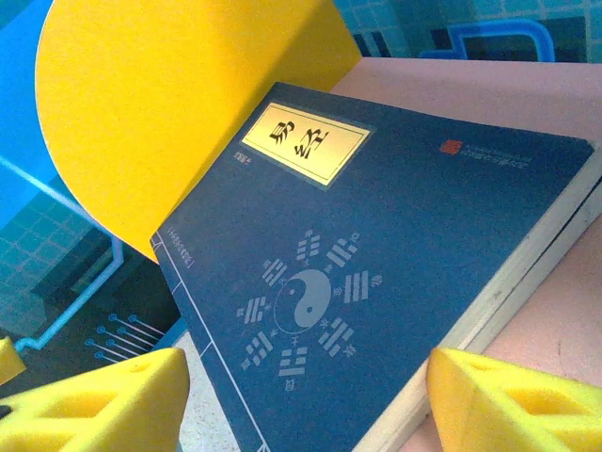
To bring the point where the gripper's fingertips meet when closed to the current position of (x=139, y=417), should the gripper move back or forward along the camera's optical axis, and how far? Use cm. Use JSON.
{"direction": "back", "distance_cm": 2.5}

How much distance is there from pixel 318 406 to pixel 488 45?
0.45m

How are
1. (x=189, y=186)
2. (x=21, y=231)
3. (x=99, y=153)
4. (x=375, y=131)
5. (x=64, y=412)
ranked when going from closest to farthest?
1. (x=64, y=412)
2. (x=375, y=131)
3. (x=99, y=153)
4. (x=189, y=186)
5. (x=21, y=231)

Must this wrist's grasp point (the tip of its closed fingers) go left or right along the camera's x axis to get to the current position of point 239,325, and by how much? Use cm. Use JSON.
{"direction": "left", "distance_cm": 2.5}

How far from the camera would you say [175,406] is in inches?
3.32

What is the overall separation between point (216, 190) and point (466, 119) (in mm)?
133

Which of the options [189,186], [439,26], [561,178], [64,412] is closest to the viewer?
[64,412]

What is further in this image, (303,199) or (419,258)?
(303,199)

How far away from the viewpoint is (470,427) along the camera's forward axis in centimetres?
7.0

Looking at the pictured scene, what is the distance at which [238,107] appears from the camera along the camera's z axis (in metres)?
0.23

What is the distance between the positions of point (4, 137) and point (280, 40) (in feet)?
2.02

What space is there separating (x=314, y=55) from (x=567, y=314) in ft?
0.67

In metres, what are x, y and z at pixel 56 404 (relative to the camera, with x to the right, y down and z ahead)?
(-0.045, 0.032, 0.067)

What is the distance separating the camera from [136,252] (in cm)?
79.3

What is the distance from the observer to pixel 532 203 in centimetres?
9.3

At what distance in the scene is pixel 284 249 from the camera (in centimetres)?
14.5

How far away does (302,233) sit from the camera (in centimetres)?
14.3

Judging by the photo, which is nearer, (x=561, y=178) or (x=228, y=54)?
(x=561, y=178)

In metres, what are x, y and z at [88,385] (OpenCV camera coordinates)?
(-0.041, 0.030, 0.071)

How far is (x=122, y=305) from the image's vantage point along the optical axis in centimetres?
82.0

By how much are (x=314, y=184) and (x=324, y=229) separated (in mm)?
26

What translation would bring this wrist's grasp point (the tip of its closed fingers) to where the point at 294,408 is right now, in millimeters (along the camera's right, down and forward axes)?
(-4, 17, 13)

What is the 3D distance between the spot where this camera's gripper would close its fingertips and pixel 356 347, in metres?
0.02

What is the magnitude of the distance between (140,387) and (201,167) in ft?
0.58

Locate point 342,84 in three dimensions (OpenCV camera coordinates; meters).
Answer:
(0.028, -0.099, 0.250)

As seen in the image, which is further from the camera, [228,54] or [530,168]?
[228,54]

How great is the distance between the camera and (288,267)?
13.7 centimetres
